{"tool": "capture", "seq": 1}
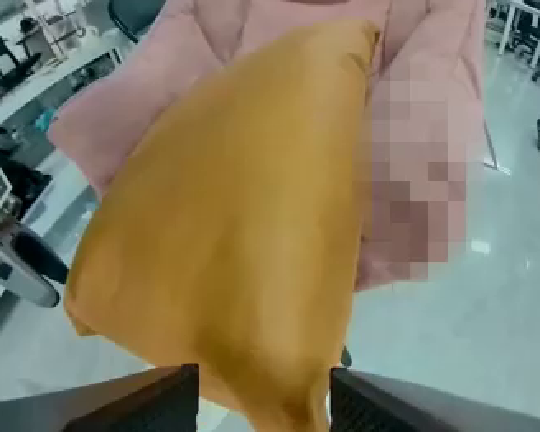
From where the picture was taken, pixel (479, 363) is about 19.7 inches away.
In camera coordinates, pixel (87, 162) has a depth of 15.3 inches.
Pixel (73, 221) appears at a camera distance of 38.4 inches.
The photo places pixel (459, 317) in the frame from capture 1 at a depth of 23.3 inches.
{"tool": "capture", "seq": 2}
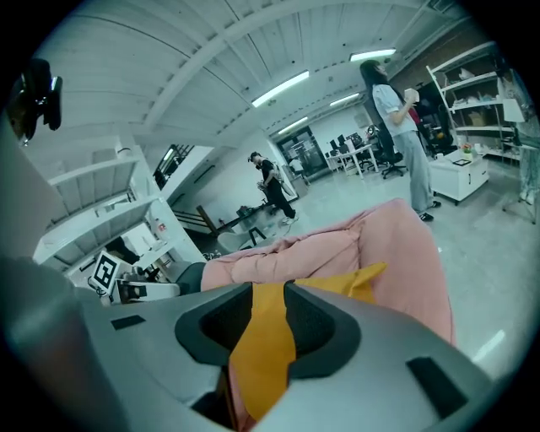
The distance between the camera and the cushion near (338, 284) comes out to 6.3 inches.
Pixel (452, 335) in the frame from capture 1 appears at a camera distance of 22.2 inches.
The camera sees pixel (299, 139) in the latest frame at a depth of 188.6 inches.
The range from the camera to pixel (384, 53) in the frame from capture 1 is 16.6 inches.
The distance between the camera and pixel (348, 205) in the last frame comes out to 84.2 inches.
